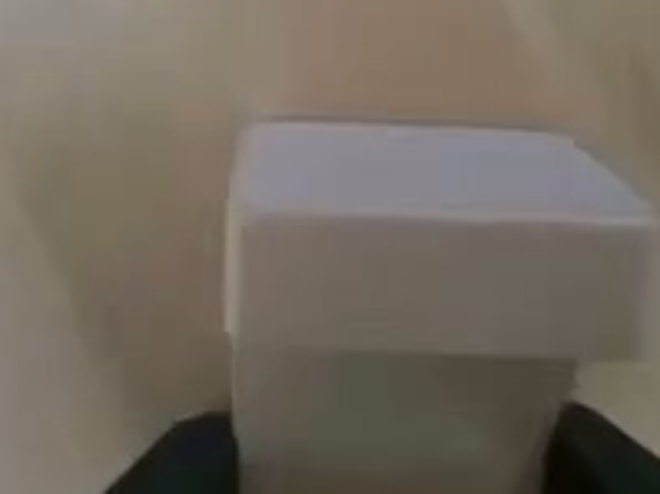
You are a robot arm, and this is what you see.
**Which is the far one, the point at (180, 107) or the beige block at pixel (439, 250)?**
point at (180, 107)

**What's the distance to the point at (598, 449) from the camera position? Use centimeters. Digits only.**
9.3

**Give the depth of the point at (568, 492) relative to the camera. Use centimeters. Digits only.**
9.1

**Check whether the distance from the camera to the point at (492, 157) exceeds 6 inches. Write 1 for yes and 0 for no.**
0

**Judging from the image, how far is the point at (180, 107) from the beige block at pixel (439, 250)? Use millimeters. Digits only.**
40

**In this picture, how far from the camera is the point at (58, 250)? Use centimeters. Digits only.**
11.7

